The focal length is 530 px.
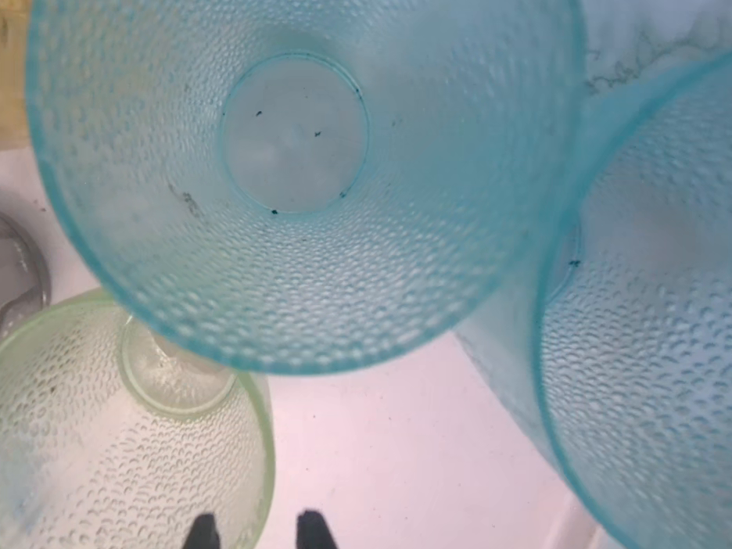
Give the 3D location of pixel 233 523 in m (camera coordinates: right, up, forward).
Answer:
(-0.033, -0.058, 0.130)

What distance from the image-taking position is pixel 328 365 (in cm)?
8.0

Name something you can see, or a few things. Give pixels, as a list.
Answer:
- short yellow-green glass (113, 461)

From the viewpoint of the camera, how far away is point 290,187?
189 millimetres

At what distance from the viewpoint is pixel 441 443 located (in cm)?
21.4

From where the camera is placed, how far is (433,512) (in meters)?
0.22

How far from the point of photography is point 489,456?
0.22 metres

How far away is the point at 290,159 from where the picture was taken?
0.19m

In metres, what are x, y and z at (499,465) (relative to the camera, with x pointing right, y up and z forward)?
(0.047, -0.066, 0.219)

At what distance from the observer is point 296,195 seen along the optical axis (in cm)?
19.0

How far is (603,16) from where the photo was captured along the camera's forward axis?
0.20 m
